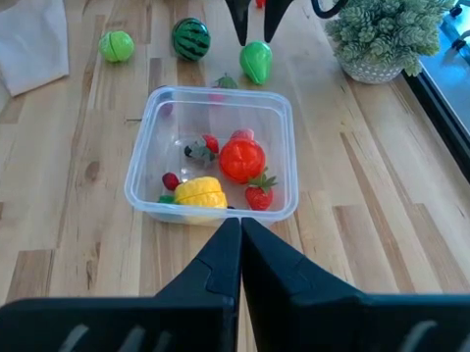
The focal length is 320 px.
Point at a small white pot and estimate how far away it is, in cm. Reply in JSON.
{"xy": [373, 73], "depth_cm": 46.0}
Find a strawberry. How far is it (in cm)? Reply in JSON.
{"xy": [261, 198], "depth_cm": 35.8}
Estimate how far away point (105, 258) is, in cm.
33.7
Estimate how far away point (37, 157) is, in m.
0.412
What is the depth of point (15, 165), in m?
0.404
